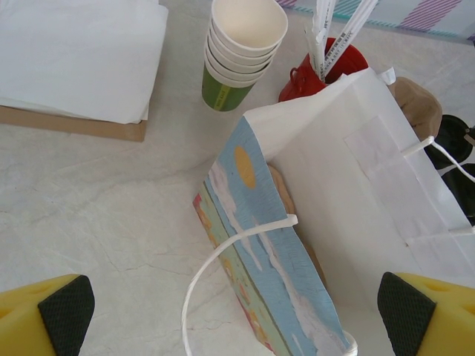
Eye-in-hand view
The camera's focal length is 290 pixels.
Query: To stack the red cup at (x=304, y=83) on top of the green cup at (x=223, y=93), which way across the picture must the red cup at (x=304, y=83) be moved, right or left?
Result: left
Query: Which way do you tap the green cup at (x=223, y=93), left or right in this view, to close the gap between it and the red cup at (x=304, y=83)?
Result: right
